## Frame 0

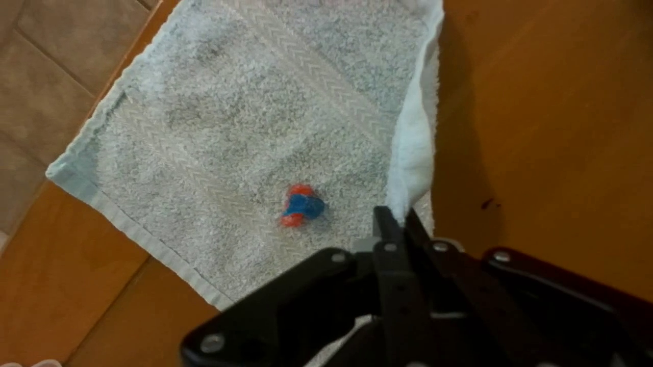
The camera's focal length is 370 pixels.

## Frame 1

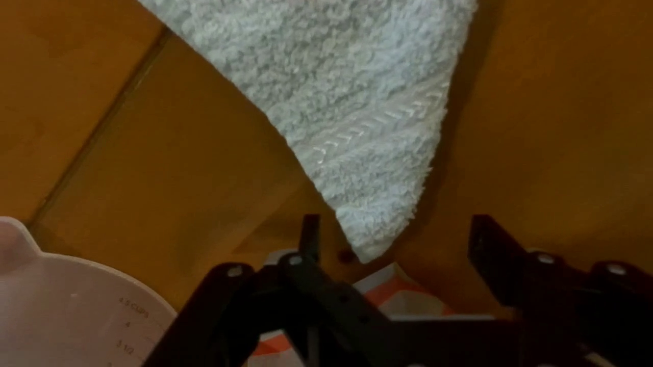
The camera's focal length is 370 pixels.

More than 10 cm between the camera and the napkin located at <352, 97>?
yes

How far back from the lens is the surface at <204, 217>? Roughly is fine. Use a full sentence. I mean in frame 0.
By my estimate, the surface at <204, 217> is 24 cm from the camera.

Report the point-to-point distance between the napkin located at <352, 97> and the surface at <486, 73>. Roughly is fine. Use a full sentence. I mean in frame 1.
The 3D distance between the napkin located at <352, 97> and the surface at <486, 73> comes to 6 cm.

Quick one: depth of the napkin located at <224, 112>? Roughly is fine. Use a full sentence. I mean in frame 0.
By my estimate, the napkin located at <224, 112> is 22 cm from the camera.

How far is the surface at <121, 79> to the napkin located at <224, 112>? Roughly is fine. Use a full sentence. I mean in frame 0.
The direct distance between the surface at <121, 79> and the napkin located at <224, 112> works out to 7 cm.

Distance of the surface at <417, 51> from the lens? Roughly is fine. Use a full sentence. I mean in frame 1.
From where the picture was taken, the surface at <417, 51> is about 12 cm away.

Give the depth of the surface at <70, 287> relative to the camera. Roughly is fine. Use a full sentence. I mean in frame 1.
Looking through the camera, the surface at <70, 287> is about 20 cm away.

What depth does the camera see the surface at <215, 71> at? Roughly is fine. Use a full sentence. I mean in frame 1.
Looking through the camera, the surface at <215, 71> is about 15 cm away.

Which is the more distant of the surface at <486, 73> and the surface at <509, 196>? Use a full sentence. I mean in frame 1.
Of the surface at <486, 73> and the surface at <509, 196>, the one sitting further away is the surface at <509, 196>.

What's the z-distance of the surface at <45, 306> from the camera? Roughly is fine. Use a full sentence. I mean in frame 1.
From the lens, the surface at <45, 306> is about 20 cm away.

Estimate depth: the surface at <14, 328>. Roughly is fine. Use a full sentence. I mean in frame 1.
Seen from the camera, the surface at <14, 328> lies at a depth of 21 cm.

